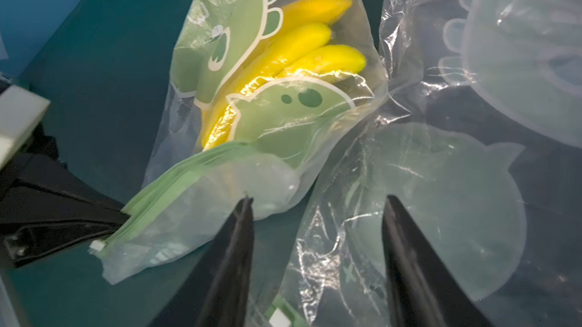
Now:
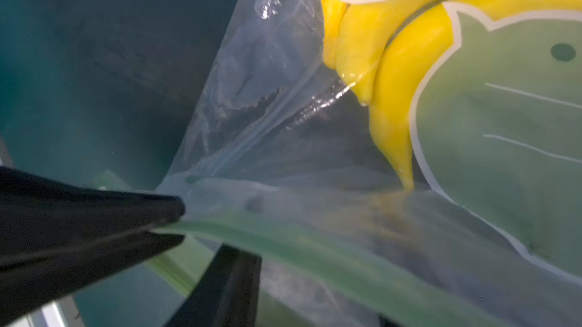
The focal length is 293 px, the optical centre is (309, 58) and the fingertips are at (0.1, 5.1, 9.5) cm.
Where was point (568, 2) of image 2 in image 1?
[287, 74]
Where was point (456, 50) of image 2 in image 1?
[238, 117]
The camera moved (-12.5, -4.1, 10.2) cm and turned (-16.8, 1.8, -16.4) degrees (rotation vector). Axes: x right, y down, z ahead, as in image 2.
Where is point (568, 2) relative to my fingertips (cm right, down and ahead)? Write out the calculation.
Match in image 1: (287, 74)
Lens distortion: small
Corrected for the turn = (287, 74) rotated by (16.8, -1.8, 16.4) degrees = (286, -21)
Shift in x = 286 − 568 = -282 px
Pixels from centre = 286 − 309 = -23 px
Depth = (focal length × move right − pixels from centre × move ahead) / shift = (293 × (-12.5) − (-23) × 10.2) / (-282) = (-3662.5 − (-234.6)) / (-282) = -3427.9 / (-282) = 12.2 cm
Right of the camera = (x − centre x) × depth / focal length = (568 − 309) × 12.2 / 293 = 10.8 cm
Down from the camera = (y − centre y) × depth / focal length = (2 − 58) × 12.2 / 293 = -2.3 cm
Offset = (right, down, depth) − fingertips = (10.8, -2.3, 12.2) − (0.1, 5.1, 9.5) = (10.7, -7.4, 2.7) cm
Between the fingers? no
